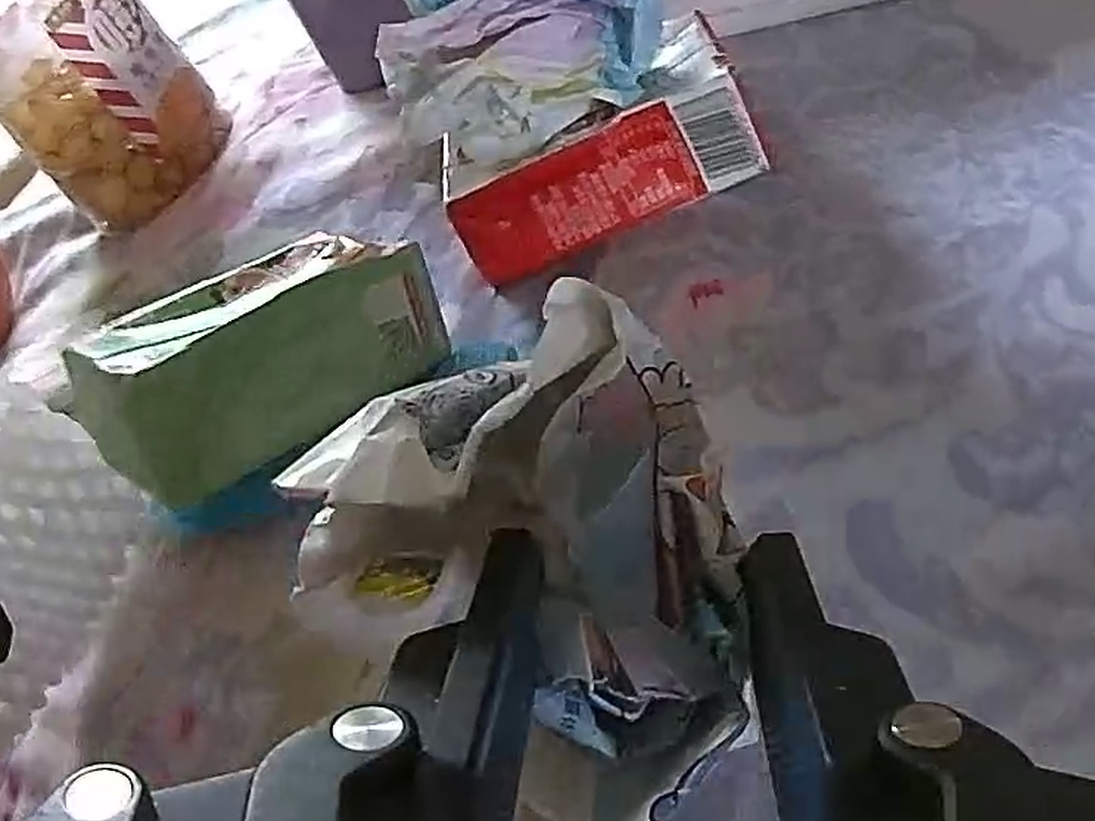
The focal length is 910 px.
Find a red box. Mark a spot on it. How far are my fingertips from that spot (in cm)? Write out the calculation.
Where the fingertips would meet: at (638, 568), depth ≈ 12.9 cm
Red box: at (686, 145), depth ≈ 21.2 cm
Forward = object depth − fingertip depth = 21.2 − 12.9 = 8.3 cm
Right of the fingertips ≈ 1.2 cm
Down from the fingertips ≈ -7.7 cm
Straight-line distance = √(forward² + right² + down²) = √(8.3² + 1.2² + (-7.7)²) = 11.4 cm
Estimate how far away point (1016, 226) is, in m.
0.17
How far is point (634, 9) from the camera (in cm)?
19.4
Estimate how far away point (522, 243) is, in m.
0.22
